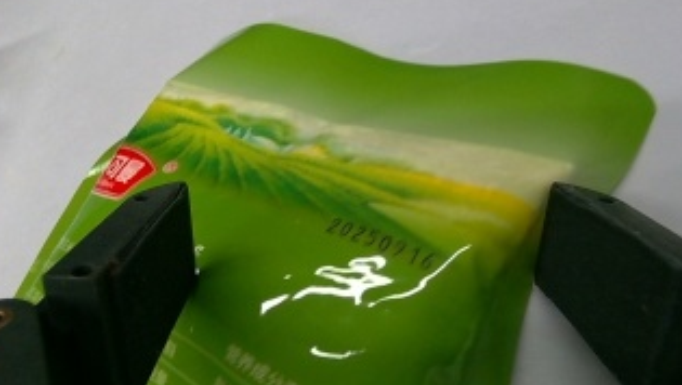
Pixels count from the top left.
Prompt: How far does the pouch @ (353,260) lie from the point of view of this shot? Answer in cm. Answer in a sentence.
Response: I'd say 10 centimetres.

Prompt: Estimate depth: the point at (79,85). Answer in cm. Tell me briefly.
Response: 22 centimetres or so.

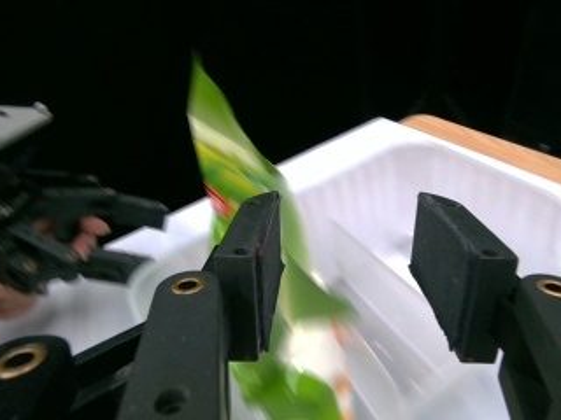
Prompt: How far does the point at (72,237) lie from the point of view of this shot? Answer in cm. Answer in a sentence.
Response: I'd say 31 centimetres.

Prompt: Estimate depth: the point at (81,338). Answer in cm. Tell me briefly.
Response: 32 centimetres or so.

